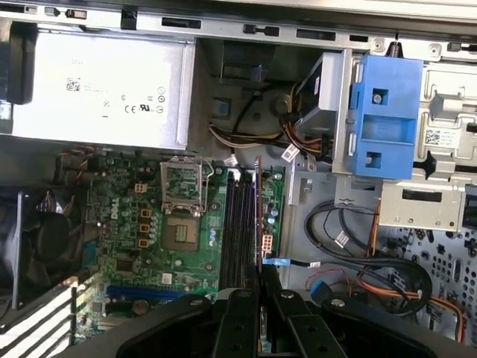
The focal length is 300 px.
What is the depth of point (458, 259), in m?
0.26
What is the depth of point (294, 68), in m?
0.28
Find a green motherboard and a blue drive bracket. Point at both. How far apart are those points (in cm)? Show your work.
Green motherboard: at (159, 212), depth ~ 35.8 cm
Blue drive bracket: at (384, 98), depth ~ 20.1 cm
Difference across the image ~ 21.8 cm
Depth difference = 35.8 - 20.1 = 15.7 cm
Total distance = sqrt(difference across the image**2 + depth difference**2) = sqrt(21.8**2 + 15.7**2) = 26.9 cm
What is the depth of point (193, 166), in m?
0.33
